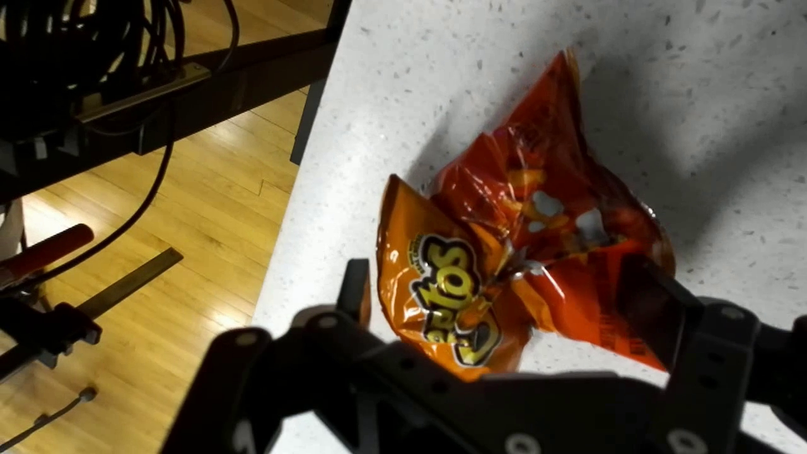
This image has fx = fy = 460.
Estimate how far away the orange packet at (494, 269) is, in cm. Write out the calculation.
True span ≈ 9.5 cm
Edge pixels: (389, 325), (634, 197)
Span in pixels = √((634 - 389)² + (325 - 197)²) = 276 px
Distance = focal length · true span / span in pixels = 460 · 9.5 / 276 = 15.8 cm
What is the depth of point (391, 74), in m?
0.18
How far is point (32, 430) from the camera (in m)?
2.14
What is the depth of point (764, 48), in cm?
14.4
